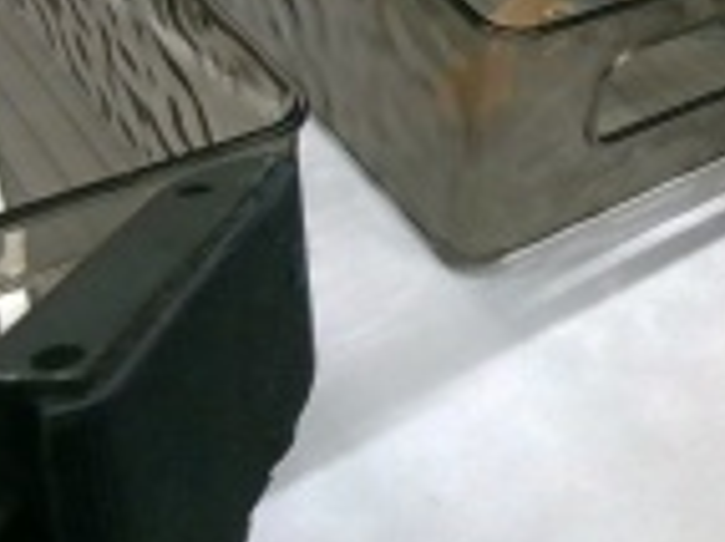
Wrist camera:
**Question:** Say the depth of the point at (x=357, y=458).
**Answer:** 25 centimetres

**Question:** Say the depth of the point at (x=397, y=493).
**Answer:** 24 centimetres

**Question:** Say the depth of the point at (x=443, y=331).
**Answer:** 28 centimetres

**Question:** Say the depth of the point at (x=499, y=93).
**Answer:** 25 centimetres

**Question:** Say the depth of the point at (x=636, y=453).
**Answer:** 25 centimetres

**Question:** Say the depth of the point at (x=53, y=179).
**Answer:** 30 centimetres

